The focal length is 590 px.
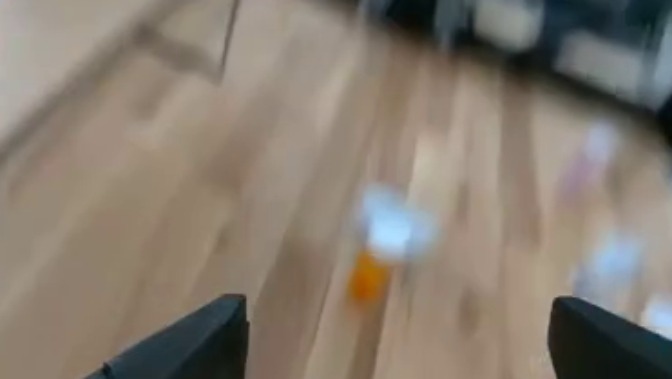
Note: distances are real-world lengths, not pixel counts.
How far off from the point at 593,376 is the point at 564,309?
0.014 m

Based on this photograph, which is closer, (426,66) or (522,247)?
(522,247)

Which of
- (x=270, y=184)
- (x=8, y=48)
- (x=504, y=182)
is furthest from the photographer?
(x=504, y=182)

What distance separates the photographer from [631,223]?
586mm

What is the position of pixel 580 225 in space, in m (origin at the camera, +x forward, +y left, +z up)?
(0.558, -0.237, -0.035)

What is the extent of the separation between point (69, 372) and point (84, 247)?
0.088 meters

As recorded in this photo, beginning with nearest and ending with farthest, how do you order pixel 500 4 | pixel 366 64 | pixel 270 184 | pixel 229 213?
pixel 229 213
pixel 270 184
pixel 366 64
pixel 500 4

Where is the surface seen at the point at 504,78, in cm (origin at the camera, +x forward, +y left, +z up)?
(72.4, -20.8, 13.6)

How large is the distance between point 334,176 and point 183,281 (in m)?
0.168

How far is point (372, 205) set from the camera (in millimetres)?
458

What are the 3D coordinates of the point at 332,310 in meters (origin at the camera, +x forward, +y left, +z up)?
(0.404, 0.002, -0.084)

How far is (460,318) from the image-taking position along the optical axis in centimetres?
43.2

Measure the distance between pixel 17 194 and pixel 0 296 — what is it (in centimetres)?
8.1

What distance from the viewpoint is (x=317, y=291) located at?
41.2cm

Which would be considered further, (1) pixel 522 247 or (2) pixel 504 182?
(2) pixel 504 182

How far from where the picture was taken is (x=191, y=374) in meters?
0.077

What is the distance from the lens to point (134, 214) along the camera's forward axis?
1.352ft

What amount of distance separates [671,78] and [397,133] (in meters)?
0.413

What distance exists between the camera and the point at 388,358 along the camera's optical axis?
390mm

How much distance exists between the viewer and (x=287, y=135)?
52.3cm

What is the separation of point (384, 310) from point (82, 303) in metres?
0.199

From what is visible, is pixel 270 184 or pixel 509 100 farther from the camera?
pixel 509 100

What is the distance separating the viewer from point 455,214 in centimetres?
51.4
